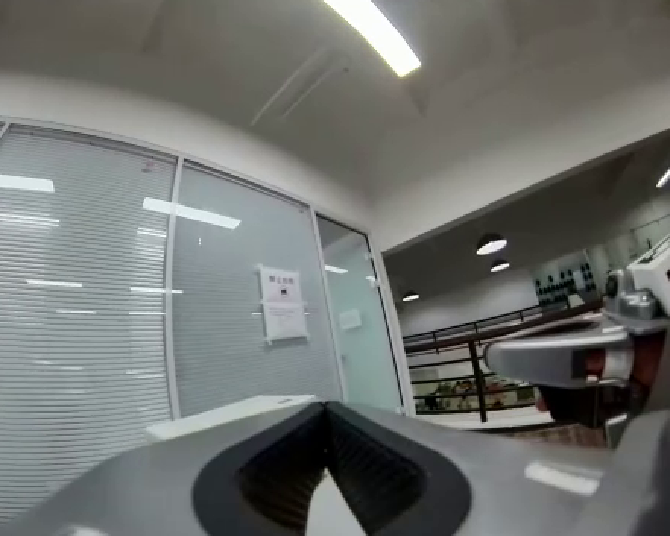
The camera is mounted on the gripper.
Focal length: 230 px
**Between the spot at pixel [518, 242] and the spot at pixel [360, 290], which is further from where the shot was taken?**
Looks like the spot at pixel [518, 242].

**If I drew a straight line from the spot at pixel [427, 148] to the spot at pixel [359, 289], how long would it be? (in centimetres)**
They're about 178cm apart.

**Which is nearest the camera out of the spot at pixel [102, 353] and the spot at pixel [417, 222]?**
The spot at pixel [102, 353] sits closer.

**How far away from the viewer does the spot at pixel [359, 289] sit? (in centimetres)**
About 218cm from the camera.

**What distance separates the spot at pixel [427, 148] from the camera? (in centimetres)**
Roughly 240cm from the viewpoint.

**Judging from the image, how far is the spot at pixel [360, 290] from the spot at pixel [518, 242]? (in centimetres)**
Straight line: 522cm.

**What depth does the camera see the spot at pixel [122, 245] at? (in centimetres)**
78cm from the camera.

